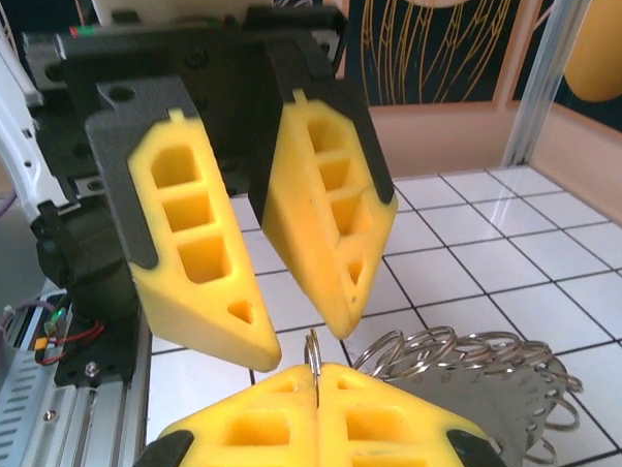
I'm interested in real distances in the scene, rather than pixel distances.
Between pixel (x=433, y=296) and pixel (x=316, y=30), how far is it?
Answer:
421 millimeters
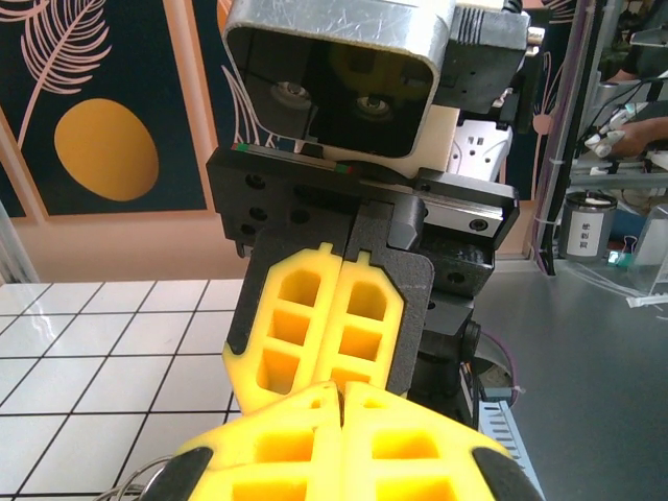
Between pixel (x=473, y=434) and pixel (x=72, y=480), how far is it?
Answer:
520 millimeters
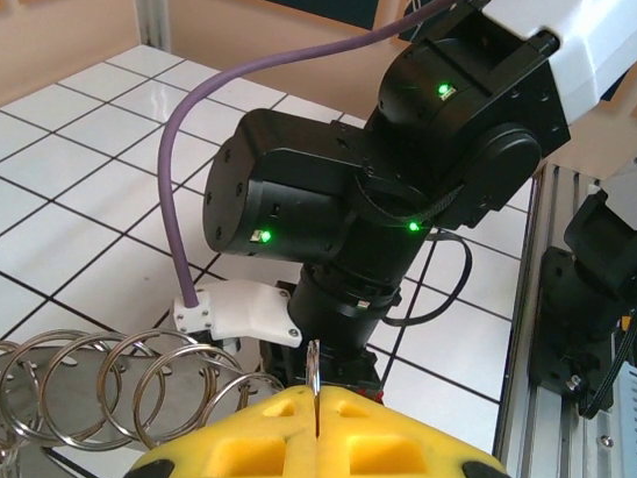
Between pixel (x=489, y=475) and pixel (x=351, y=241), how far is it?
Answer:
181 millimeters
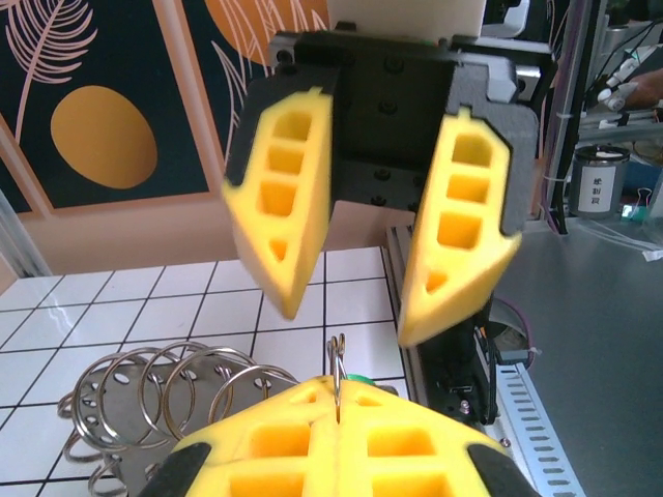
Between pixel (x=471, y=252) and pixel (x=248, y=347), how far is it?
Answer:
504 millimeters
